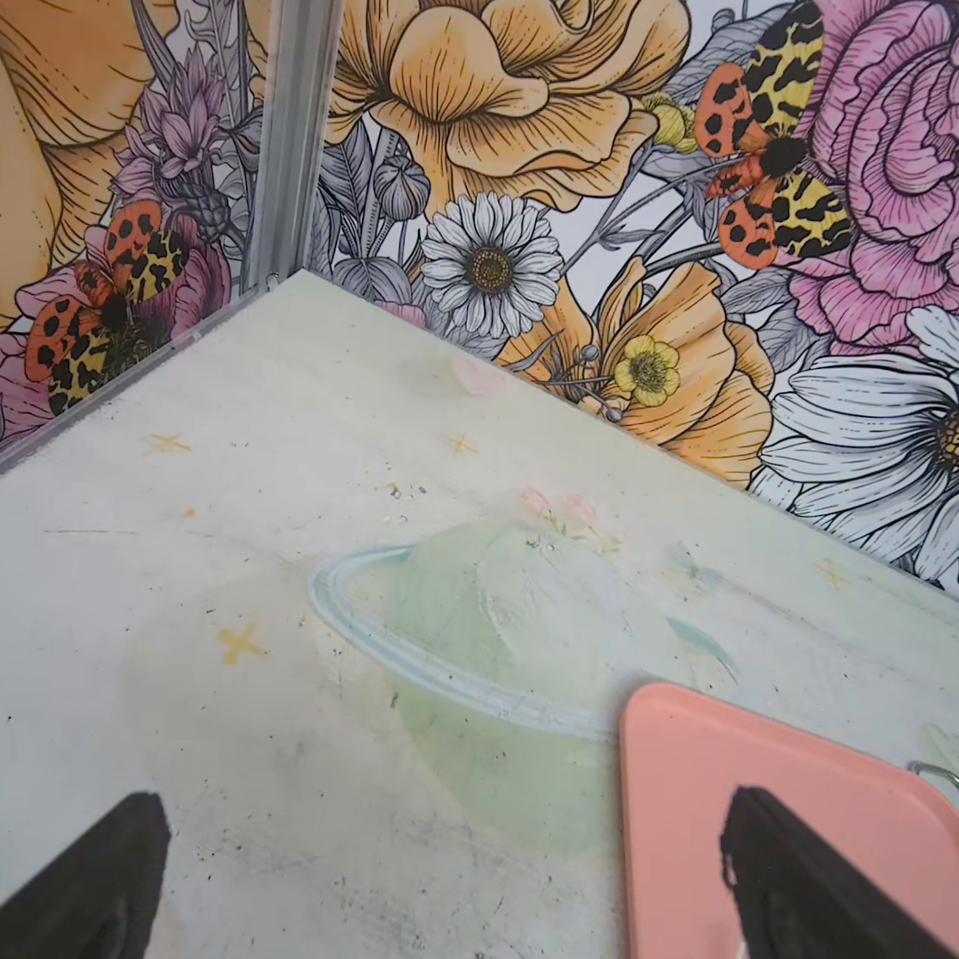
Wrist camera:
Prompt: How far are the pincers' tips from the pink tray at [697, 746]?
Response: Roughly 27.3cm.

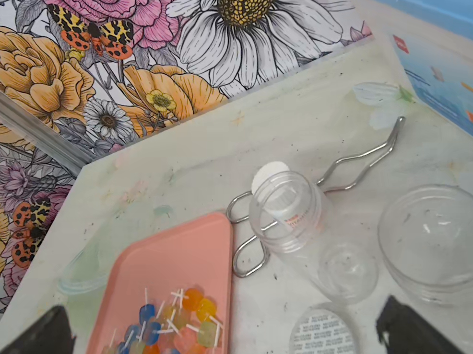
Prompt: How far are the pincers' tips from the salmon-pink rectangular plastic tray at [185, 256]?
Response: Roughly 34.5cm.

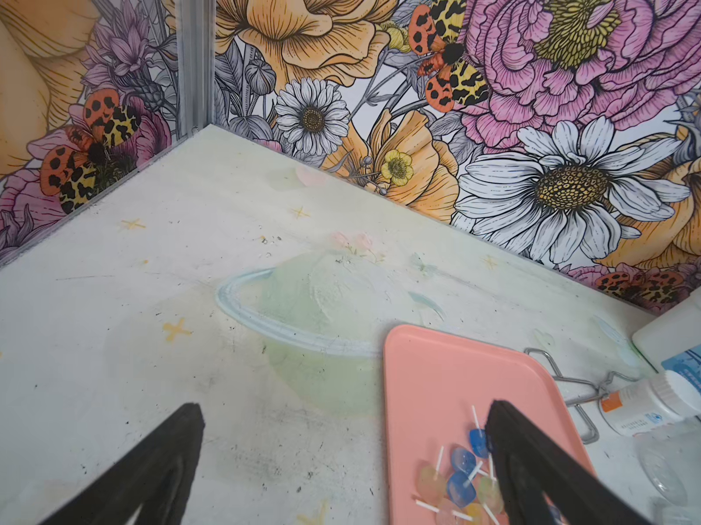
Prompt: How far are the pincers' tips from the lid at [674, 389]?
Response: Roughly 40.7cm.

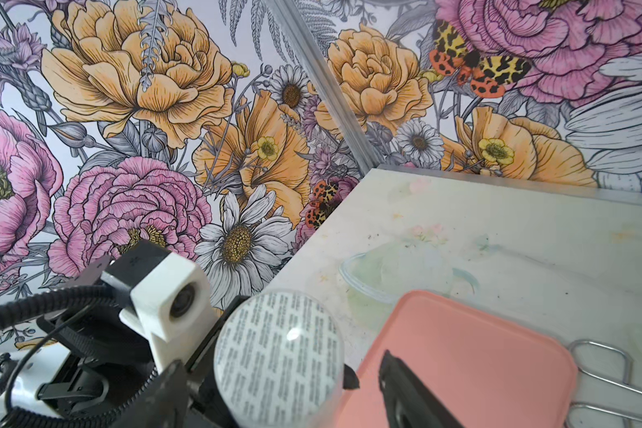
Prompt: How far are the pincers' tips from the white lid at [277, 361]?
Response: Roughly 0.5cm.

